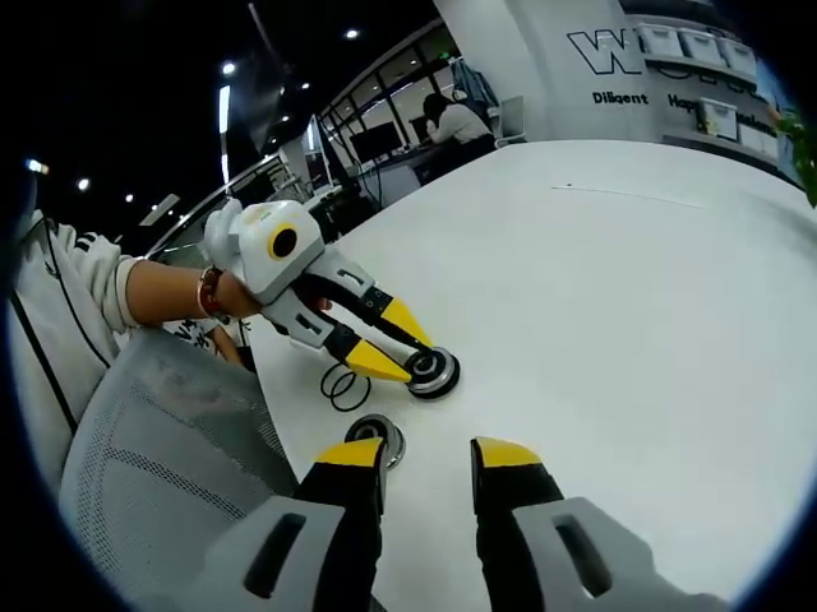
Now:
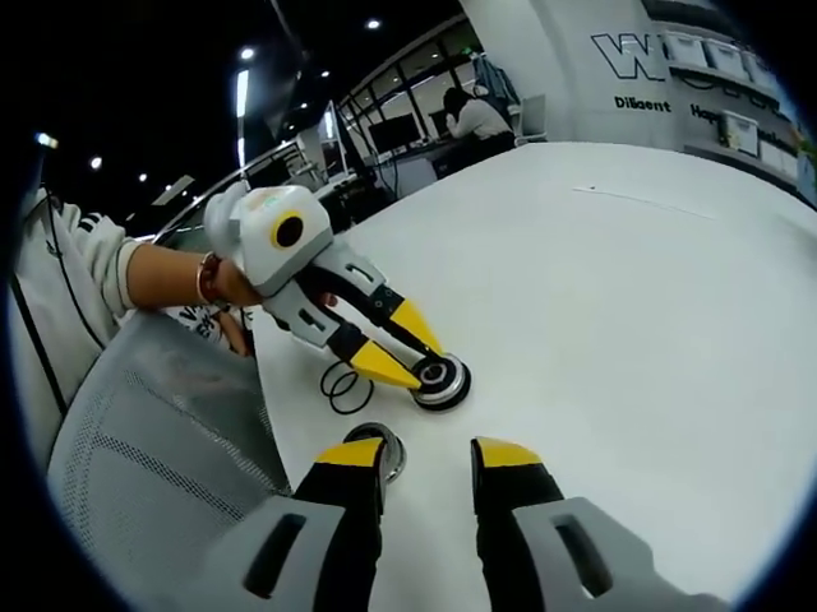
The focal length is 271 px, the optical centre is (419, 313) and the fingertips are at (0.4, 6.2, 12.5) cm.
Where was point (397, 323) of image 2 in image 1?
[388, 320]
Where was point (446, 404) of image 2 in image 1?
[437, 392]
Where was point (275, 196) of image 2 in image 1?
[269, 211]
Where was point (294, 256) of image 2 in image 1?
[289, 266]
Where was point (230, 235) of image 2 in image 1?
[230, 249]
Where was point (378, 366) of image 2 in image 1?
[372, 363]
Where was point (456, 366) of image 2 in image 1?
[445, 357]
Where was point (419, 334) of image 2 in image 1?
[408, 329]
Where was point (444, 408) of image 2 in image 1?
[436, 396]
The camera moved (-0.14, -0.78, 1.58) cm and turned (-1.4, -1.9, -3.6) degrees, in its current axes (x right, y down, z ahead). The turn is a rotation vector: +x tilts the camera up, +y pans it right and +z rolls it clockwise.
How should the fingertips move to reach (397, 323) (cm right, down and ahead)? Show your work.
Match in image 1: (388, 320)
Lens distortion: small
With the camera's turn undone = (388, 320) rotated by (1.4, 1.9, 3.6) degrees = (397, 312)
Disparity in y = 312 - 323 = -11 px
Pixels from centre = 312 - 313 = -1 px
Depth = (focal length * move down - pixels from centre * move ahead) / disparity = (271 * (-0.78) - (-1) * 1.58) / (-11) = (-211.38 - (-1.58)) / (-11) = -209.8 / (-11) = 19.1 cm
Right of the camera = (x - centre x) * depth / focal length = (397 - 419) * 19.1 / 271 = -1.6 cm
Down from the camera = (y - centre y) * depth / focal length = (323 - 313) * 19.1 / 271 = 0.7 cm
Offset = (right, down, depth) - fingertips = (-1.6, 0.7, 19.1) - (0.4, 6.2, 12.5) = (-2.0, -5.5, 6.6) cm
Between the fingers? no
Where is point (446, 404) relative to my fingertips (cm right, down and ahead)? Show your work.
Match in image 1: (437, 392)
Lens distortion: small
With the camera's turn undone = (437, 392) rotated by (1.4, 1.9, 3.6) degrees = (441, 386)
Disparity in y = 386 - 404 = -18 px
Pixels from centre = 386 - 313 = 73 px
Depth = (focal length * move down - pixels from centre * move ahead) / disparity = (271 * (-0.78) - 73 * 1.58) / (-18) = (-211.38 - 115.34) / (-18) = -326.72 / (-18) = 18.2 cm
Right of the camera ~ 1.9 cm
Down from the camera ~ 6.4 cm
Offset = (right, down, depth) - fingertips = (1.9, 6.4, 18.2) - (0.4, 6.2, 12.5) = (1.5, 0.2, 5.7) cm
Between the fingers? no
